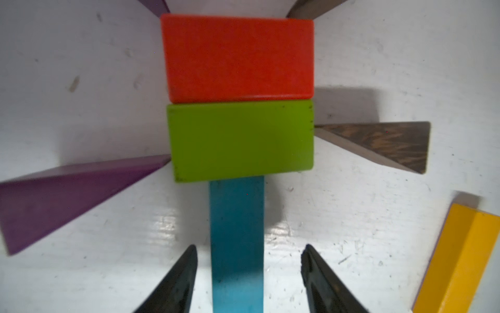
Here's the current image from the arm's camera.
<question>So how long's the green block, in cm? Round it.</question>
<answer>6 centimeters.</answer>
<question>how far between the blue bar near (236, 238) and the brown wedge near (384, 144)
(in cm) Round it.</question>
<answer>9 centimeters.</answer>
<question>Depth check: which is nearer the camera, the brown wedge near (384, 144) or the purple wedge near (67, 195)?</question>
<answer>The purple wedge.</answer>
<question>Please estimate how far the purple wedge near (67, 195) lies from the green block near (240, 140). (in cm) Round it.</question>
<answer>7 centimeters.</answer>
